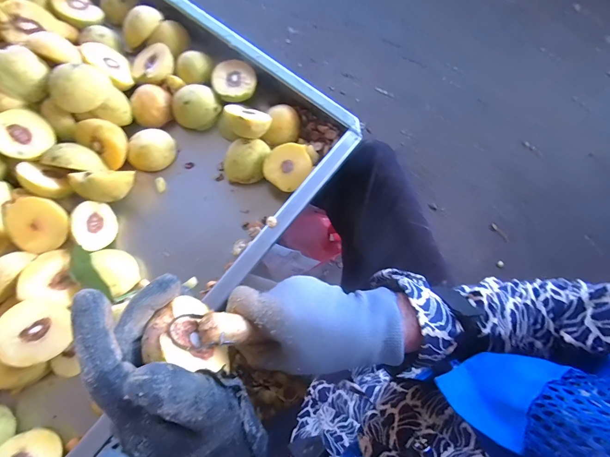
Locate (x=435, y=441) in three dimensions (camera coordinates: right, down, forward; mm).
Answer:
(104, 170, 255)

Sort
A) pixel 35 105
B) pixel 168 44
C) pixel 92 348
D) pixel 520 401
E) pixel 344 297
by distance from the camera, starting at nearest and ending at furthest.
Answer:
1. pixel 92 348
2. pixel 520 401
3. pixel 344 297
4. pixel 35 105
5. pixel 168 44

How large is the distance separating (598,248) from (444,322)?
0.896m

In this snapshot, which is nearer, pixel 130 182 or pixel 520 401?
pixel 520 401

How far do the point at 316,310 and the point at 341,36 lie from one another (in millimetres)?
1021

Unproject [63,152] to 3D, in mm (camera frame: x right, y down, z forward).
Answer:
(-307, -96, 405)

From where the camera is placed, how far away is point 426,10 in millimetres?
1049

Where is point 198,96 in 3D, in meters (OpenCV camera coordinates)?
(-0.156, -0.195, 0.470)

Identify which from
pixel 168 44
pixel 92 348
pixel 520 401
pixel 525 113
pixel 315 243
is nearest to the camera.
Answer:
pixel 92 348

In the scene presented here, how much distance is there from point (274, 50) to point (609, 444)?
1.118 m

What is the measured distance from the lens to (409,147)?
3.003 feet

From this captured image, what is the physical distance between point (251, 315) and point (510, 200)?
87.8 cm

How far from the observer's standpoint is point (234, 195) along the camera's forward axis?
466mm

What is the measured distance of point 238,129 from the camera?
432 mm

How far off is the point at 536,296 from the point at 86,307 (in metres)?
0.345

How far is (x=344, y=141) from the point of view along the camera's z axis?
43.5cm

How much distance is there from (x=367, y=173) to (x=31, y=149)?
0.443 m

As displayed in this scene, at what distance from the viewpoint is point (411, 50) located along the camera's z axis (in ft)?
3.220

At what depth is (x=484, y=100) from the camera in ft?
3.005

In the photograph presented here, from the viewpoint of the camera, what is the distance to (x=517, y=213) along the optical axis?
863 mm

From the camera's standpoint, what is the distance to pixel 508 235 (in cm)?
85.6

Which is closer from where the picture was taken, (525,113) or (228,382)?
(228,382)

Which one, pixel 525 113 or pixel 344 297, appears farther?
pixel 525 113
